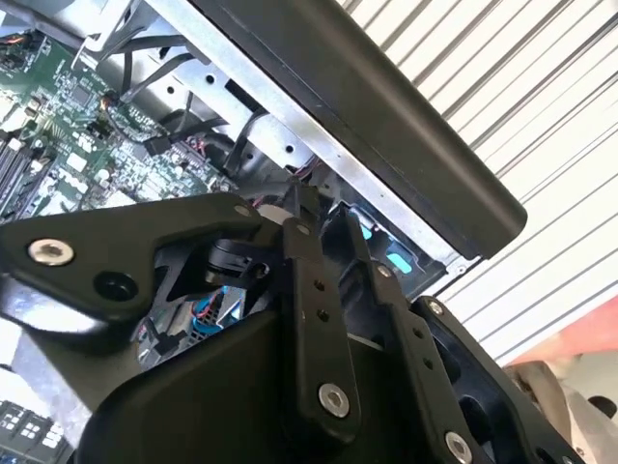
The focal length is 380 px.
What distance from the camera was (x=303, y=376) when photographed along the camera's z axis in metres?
0.065

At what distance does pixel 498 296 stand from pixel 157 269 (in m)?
0.413

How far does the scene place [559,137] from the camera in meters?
0.335

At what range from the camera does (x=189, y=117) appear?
12.46 inches

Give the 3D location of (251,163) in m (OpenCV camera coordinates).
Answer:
(-0.050, -0.059, 0.337)

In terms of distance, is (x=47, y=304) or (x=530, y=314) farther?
(x=530, y=314)

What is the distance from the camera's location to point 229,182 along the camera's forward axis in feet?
1.096

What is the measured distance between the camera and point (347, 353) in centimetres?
7.6

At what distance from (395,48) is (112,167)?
254 millimetres

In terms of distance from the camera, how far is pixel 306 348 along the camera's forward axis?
0.234 feet

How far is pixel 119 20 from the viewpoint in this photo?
15.3 centimetres

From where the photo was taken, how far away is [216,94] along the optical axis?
225 millimetres

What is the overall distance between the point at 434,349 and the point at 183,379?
0.056m

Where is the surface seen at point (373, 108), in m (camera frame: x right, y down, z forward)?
(0.027, -0.051, 0.160)

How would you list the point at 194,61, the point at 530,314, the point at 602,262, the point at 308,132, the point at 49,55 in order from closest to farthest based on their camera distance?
the point at 308,132
the point at 194,61
the point at 49,55
the point at 602,262
the point at 530,314

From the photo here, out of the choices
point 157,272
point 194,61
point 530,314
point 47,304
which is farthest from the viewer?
point 530,314

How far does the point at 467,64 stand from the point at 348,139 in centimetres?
20.2

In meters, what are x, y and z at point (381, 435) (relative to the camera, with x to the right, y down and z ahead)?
(0.013, 0.037, 0.069)

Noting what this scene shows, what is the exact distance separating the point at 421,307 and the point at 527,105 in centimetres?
29.1

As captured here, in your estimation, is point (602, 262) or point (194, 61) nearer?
point (194, 61)

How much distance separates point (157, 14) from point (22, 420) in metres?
0.379

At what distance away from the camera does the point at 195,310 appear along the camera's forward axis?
29.5cm

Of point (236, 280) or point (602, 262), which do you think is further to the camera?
point (602, 262)
